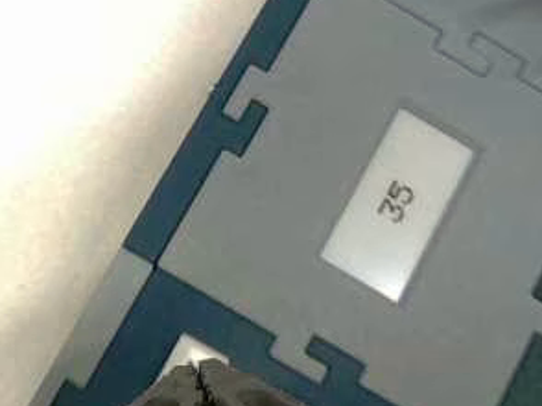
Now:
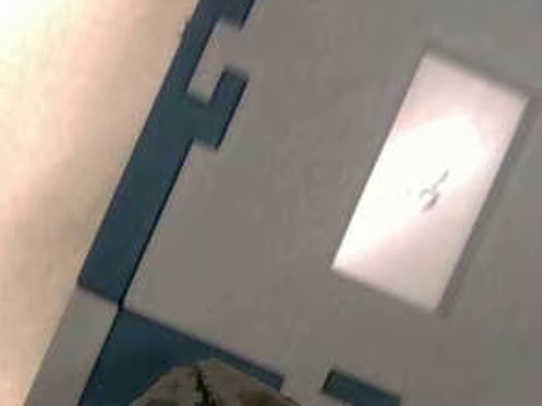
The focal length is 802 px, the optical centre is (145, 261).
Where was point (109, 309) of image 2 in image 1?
[146, 267]
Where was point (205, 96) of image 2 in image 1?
[236, 116]
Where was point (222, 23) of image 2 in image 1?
[252, 67]
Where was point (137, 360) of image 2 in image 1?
[162, 310]
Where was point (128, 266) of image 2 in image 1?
[163, 236]
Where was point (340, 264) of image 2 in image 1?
[326, 254]
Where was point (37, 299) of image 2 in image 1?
[90, 255]
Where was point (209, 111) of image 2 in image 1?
[238, 127]
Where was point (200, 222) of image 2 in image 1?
[222, 210]
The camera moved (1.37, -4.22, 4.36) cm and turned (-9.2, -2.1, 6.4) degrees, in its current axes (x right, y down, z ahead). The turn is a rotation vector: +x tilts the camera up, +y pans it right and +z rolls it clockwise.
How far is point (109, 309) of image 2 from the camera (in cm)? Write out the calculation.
Match in image 1: (146, 267)
Lens distortion: small
With the camera's turn undone = (146, 267) rotated by (9.2, 2.1, -6.4) degrees = (169, 136)
Shift in y = 136 - 309 = -173 px
Pixels from centre = 136 - 261 = -125 px
Depth = (focal length × move down - pixels from centre × move ahead) / shift = (802 × (-4.22) - (-125) × 4.36) / (-173) = (-3384.44 - (-545)) / (-173) = -2839.44 / (-173) = 16.4 cm
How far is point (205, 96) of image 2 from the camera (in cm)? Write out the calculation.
Match in image 1: (236, 116)
Lens distortion: small
With the camera's turn undone = (236, 116) rotated by (9.2, 2.1, -6.4) degrees = (246, -35)
Shift in y = -35 - 96 = -131 px
Pixels from centre = -35 - 261 = -296 px
Depth = (focal length × move down - pixels from centre × move ahead) / shift = (802 × (-4.22) - (-296) × 4.36) / (-131) = (-3384.44 - (-1290.56)) / (-131) = -2093.88 / (-131) = 16.0 cm
